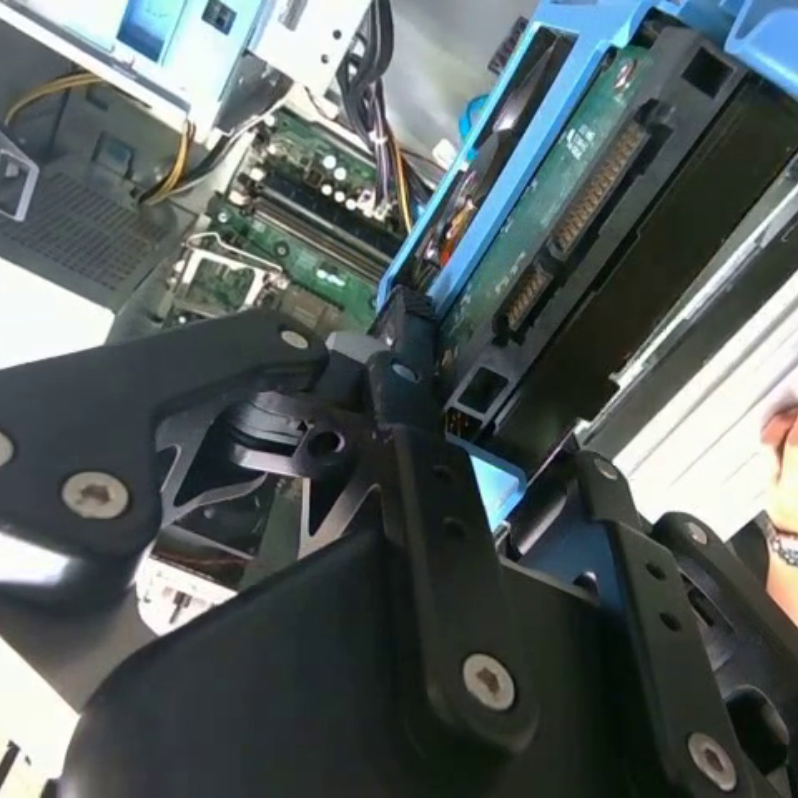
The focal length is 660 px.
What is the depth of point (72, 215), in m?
0.364
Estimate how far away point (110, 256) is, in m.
0.356
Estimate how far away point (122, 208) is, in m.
0.401
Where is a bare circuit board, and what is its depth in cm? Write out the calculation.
Pixel: (544, 223)
Opposite edges: (483, 325), (651, 59)
Size in pixels = √((651 − 483)² + (325 − 59)²) = 315 px
True size ≈ 5.0 cm
Distance from the camera = focal length × true size ÷ size in pixels = 660 × 5.0 ÷ 315 = 10.5 cm
